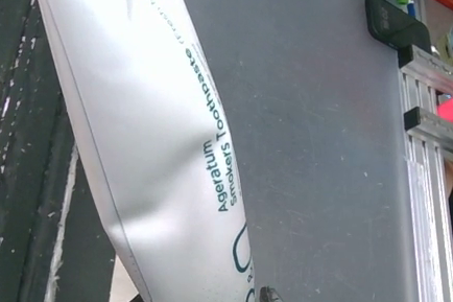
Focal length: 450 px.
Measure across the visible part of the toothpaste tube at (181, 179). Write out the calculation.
True size ≈ 3.3 cm
Edge pixels: (95, 203), (236, 164)
Apparent size = √((236 − 95)² + (203 − 164)²) = 146 px
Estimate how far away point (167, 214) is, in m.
0.10
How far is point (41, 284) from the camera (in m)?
0.35
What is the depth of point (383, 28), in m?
0.68
